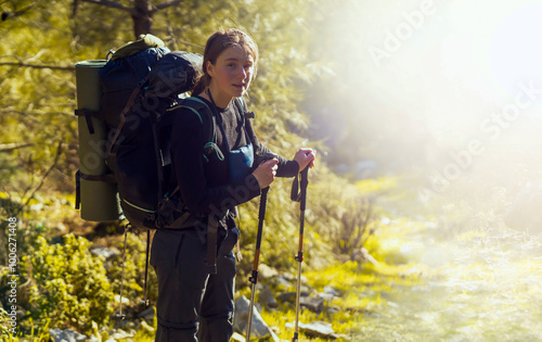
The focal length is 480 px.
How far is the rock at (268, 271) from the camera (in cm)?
664.1
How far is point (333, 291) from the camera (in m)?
6.352
